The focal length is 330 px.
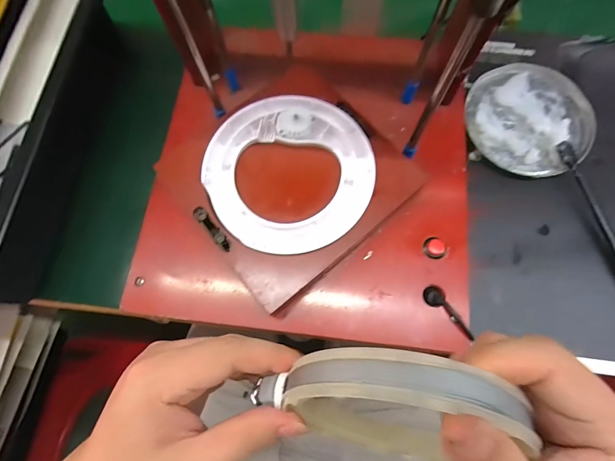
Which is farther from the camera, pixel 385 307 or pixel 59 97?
pixel 59 97

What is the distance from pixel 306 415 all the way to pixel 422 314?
0.379ft

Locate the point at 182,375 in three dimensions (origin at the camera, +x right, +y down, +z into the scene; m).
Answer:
(-0.065, 0.075, 0.172)

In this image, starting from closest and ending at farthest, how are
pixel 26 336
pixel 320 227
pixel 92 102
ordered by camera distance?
pixel 320 227, pixel 92 102, pixel 26 336

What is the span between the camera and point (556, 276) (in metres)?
0.313

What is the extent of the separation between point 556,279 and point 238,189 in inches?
11.94

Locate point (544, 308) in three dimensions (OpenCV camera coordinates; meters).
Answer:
(0.220, 0.072, 0.309)

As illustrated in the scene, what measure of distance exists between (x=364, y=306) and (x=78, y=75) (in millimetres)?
344

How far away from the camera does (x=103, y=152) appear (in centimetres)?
36.9

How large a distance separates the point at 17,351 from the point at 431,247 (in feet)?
1.652

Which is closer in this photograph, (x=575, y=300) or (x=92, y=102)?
(x=575, y=300)

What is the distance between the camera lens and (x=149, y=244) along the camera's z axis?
27.8 cm

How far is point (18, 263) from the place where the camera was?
0.278m

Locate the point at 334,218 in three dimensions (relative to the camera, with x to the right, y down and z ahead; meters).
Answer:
(0.021, -0.009, 0.253)

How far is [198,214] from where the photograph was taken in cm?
26.2

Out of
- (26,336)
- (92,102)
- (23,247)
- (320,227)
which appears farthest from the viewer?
(26,336)

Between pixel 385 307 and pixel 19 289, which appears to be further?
pixel 19 289

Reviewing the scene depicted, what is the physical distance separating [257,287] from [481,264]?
213 mm

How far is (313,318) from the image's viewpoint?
26.1 cm

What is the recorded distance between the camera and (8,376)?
408 mm

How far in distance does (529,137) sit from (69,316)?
72.7cm

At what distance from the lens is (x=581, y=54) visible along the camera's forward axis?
1.226 feet

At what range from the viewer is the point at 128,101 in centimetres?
39.5
